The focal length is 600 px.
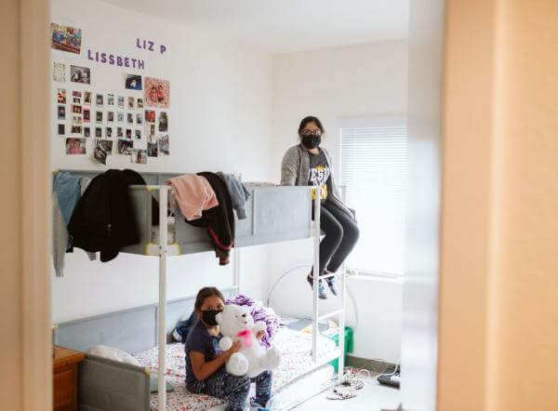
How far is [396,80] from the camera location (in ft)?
14.9

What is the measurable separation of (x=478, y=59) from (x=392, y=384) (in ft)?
13.0

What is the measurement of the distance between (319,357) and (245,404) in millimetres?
1009

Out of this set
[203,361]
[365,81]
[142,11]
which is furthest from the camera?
[365,81]

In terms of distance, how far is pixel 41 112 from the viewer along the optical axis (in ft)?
2.80

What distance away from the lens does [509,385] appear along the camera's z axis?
29.9 inches

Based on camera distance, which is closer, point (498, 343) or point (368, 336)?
point (498, 343)

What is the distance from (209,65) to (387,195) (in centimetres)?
170

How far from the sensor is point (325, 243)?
4.36 metres

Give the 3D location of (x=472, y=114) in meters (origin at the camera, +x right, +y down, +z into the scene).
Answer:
(0.24, -0.11, 0.75)

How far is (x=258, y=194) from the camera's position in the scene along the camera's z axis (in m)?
3.55

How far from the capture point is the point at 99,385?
2.95 m

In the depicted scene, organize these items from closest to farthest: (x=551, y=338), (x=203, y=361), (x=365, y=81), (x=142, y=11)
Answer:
(x=551, y=338)
(x=203, y=361)
(x=142, y=11)
(x=365, y=81)

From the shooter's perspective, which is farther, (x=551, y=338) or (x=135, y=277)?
(x=135, y=277)

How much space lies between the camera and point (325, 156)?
4348 millimetres

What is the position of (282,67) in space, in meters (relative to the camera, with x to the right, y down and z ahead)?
(0.03, -1.20, 5.20)

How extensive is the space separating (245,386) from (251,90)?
8.63 ft

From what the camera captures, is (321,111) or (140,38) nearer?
(140,38)

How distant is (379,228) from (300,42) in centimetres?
159

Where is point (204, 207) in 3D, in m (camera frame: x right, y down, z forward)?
(-0.37, 0.01, 2.96)

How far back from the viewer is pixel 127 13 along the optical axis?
3.88 m

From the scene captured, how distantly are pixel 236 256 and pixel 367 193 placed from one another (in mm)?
1155

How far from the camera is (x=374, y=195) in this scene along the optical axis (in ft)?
15.5
